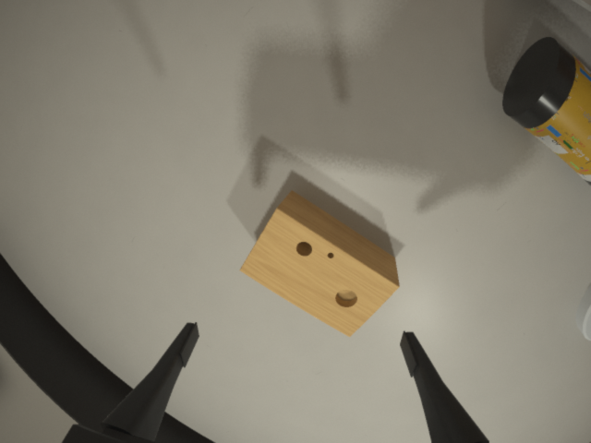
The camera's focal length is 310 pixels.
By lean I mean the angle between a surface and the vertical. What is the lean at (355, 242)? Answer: approx. 0°
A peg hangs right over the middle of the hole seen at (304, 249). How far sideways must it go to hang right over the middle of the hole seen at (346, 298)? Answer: approx. 2 inches
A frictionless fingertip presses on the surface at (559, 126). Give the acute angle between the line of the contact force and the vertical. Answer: approx. 46°
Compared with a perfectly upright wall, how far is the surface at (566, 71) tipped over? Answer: approx. 78°
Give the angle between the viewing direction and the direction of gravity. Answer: approx. 25°
